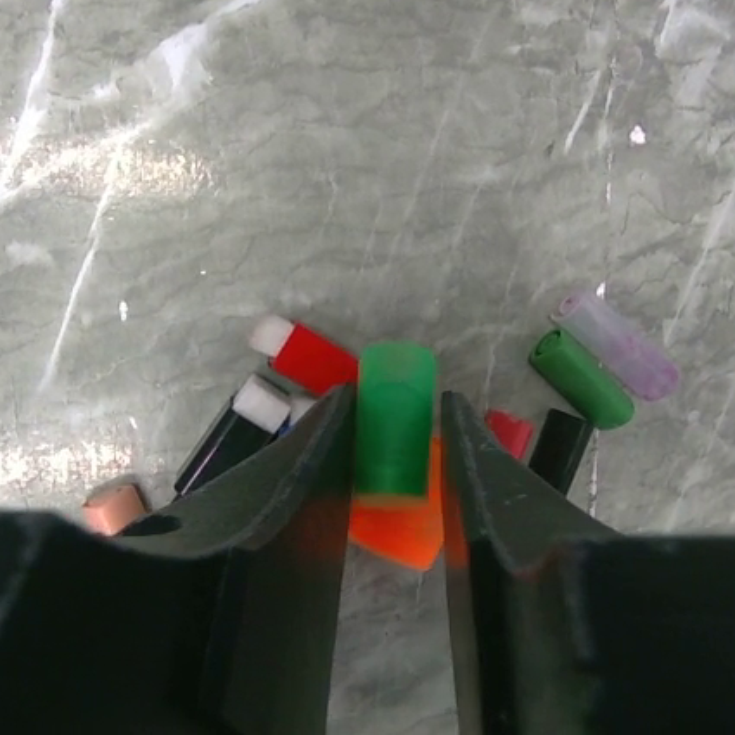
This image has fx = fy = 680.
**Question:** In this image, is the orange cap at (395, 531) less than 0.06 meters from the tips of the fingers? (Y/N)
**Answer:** Y

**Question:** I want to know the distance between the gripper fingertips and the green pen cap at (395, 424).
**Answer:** Looks like 1.0 inches.

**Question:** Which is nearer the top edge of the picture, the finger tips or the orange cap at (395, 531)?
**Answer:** The finger tips are closer to the top edge than the orange cap at (395, 531).

